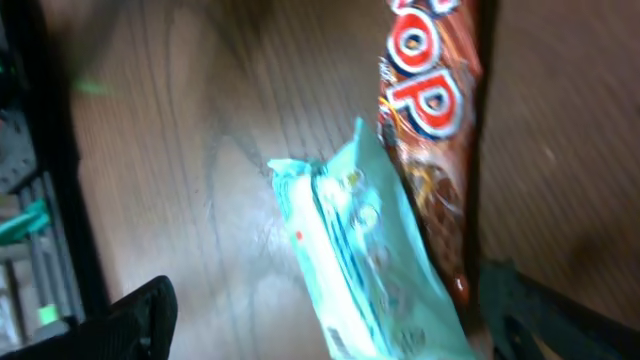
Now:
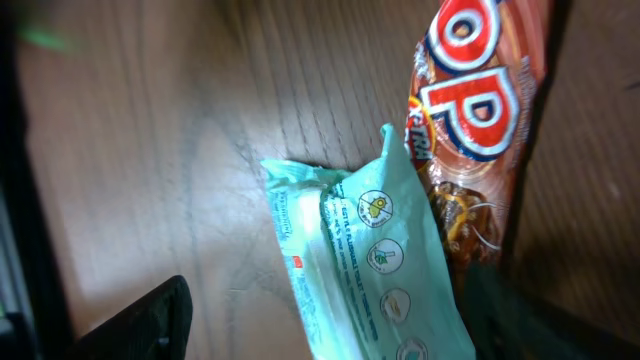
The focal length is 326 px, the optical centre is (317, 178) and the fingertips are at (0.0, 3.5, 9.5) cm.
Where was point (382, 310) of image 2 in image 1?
[366, 262]
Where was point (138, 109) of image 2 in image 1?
[168, 134]
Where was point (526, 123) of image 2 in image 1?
[471, 109]
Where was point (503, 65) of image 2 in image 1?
[446, 66]
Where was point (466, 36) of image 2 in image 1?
[416, 47]
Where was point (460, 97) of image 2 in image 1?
[417, 94]
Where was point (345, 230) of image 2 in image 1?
[333, 202]
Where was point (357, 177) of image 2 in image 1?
[338, 158]
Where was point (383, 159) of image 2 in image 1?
[356, 143]
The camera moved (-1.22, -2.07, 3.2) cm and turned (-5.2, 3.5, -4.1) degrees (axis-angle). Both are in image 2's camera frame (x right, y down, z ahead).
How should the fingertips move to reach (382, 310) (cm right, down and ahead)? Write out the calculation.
Match in image 1: (366, 262)
Lens distortion: small
Corrected for the turn = (366, 262) rotated by (5.2, -3.5, 4.1) degrees = (340, 233)
Shift in y = 233 - 310 = -77 px
Pixels from centre = 233 - 178 = 55 px
Depth = (focal length * move down - pixels from centre * move ahead) / shift = (326 * (-2.07) - 55 * 3.2) / (-77) = (-674.82 - 176) / (-77) = -850.82 / (-77) = 11.0 cm
Right of the camera = (x - centre x) * depth / focal length = (382 - 317) * 11.0 / 326 = 2.2 cm
Down from the camera = (y - centre y) * depth / focal length = (310 - 178) * 11.0 / 326 = 4.5 cm
From the fingertips = (right, down, depth) - fingertips = (2.2, 4.5, 11.0) - (0.0, 3.5, 9.5) = (2.2, 1.0, 1.5) cm
Between the fingers? maybe
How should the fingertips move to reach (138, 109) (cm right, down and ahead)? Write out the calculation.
Match in image 1: (168, 134)
Lens distortion: small
Corrected for the turn = (168, 134) rotated by (5.2, -3.5, 4.1) degrees = (145, 90)
Shift in y = 90 - 109 = -19 px
Pixels from centre = 90 - 178 = -88 px
Depth = (focal length * move down - pixels from centre * move ahead) / shift = (326 * (-2.07) - (-88) * 3.2) / (-19) = (-674.82 - (-281.6)) / (-19) = -393.22 / (-19) = 20.7 cm
Right of the camera = (x - centre x) * depth / focal length = (138 - 317) * 20.7 / 326 = -11.4 cm
Down from the camera = (y - centre y) * depth / focal length = (109 - 178) * 20.7 / 326 = -4.4 cm
From the fingertips = (right, down, depth) - fingertips = (-11.4, -4.4, 20.7) - (0.0, 3.5, 9.5) = (-11.4, -7.9, 11.2) cm
Between the fingers? no
